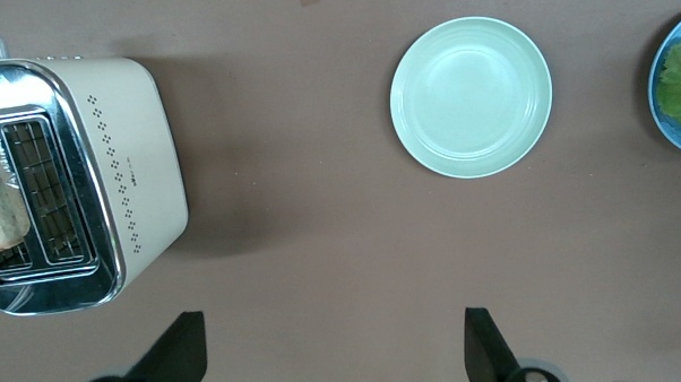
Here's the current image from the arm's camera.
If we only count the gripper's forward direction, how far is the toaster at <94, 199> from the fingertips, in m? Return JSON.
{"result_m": 0.245}

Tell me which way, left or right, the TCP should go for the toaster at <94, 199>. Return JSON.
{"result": "left"}

